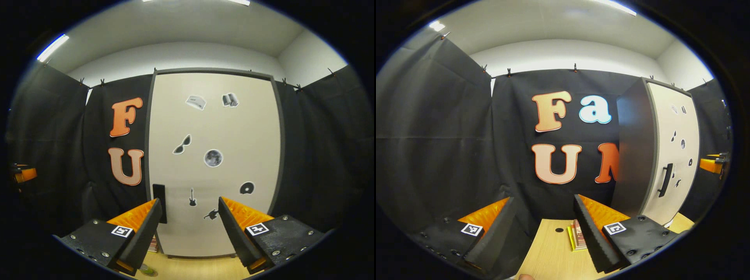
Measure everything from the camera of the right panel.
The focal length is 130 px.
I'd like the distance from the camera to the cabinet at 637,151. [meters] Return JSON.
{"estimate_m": 0.497}

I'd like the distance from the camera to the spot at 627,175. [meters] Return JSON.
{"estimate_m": 0.578}

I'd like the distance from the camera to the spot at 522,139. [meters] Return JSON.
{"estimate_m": 0.875}

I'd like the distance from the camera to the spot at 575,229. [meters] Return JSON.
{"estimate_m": 0.601}

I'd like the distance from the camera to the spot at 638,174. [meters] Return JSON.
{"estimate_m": 0.470}

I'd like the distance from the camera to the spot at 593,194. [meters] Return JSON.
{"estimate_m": 0.799}

